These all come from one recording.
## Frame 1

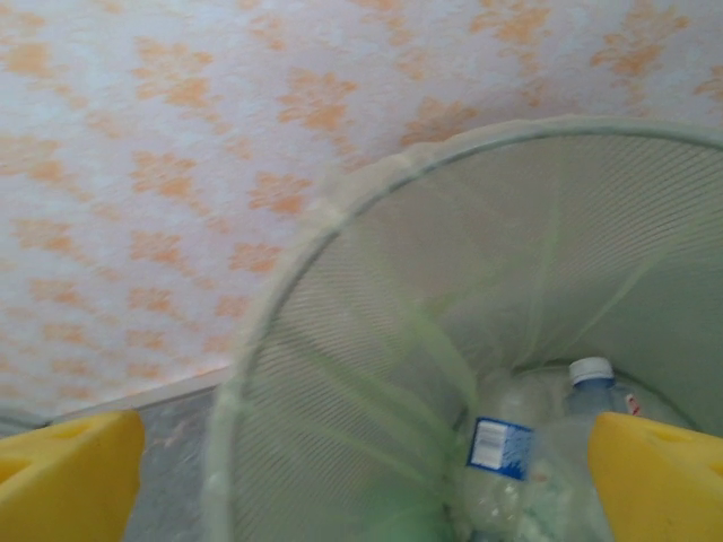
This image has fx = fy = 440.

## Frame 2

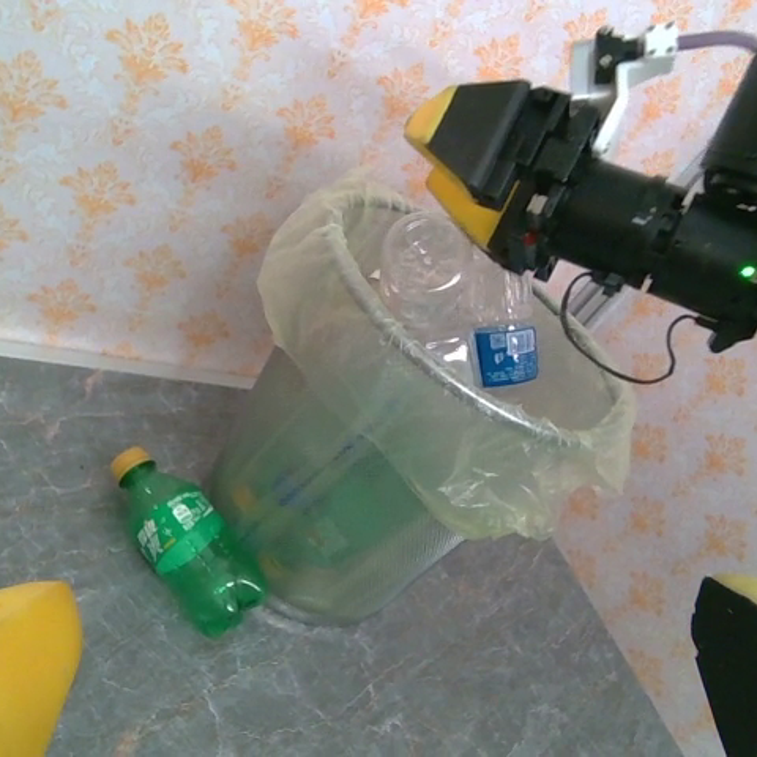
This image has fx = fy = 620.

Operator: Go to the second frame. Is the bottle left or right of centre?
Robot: Left.
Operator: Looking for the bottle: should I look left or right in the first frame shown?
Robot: Right.
